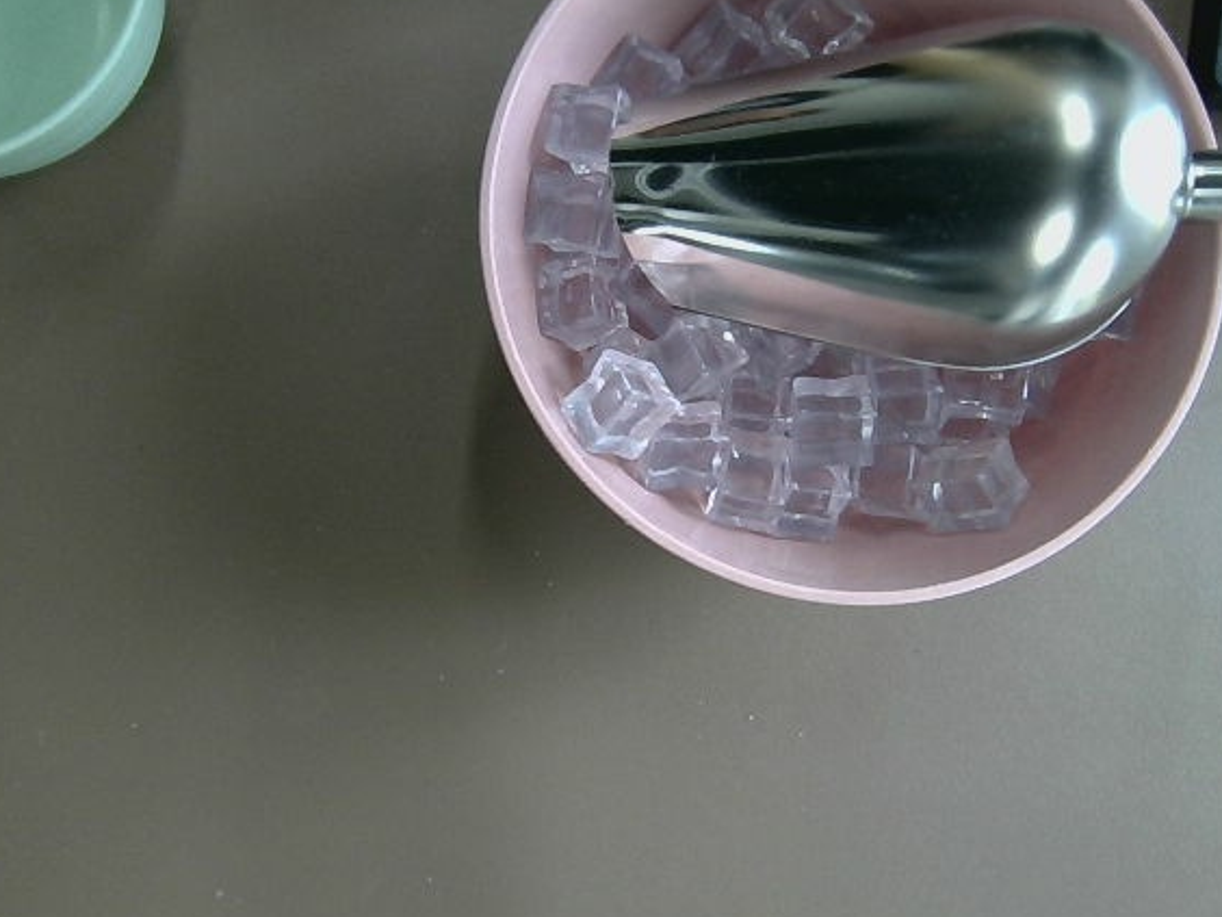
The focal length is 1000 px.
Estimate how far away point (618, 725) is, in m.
0.345
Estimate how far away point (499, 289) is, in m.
0.255
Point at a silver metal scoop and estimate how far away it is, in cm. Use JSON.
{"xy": [963, 198], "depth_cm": 24.7}
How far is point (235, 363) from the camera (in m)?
0.343
